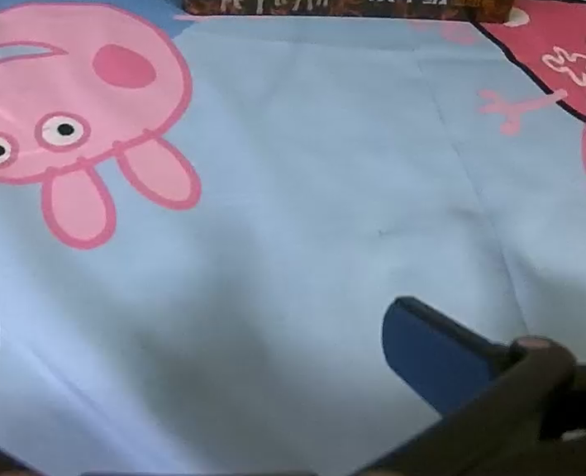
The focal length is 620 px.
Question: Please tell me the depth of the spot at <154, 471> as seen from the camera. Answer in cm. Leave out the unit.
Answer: 16.2

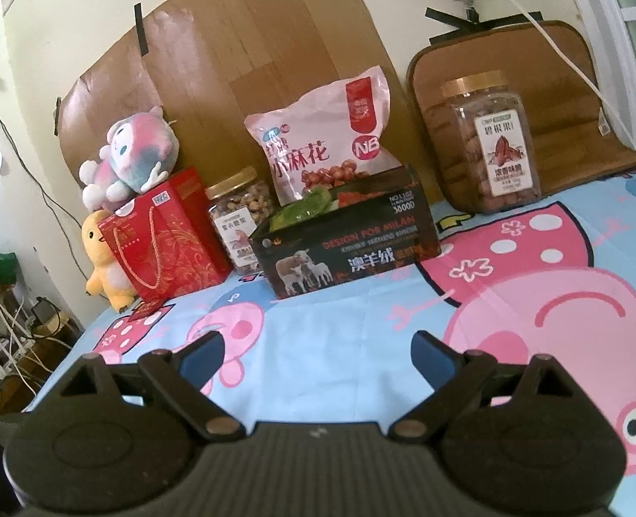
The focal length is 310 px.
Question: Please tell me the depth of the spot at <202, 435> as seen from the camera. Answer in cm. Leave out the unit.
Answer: 5.3

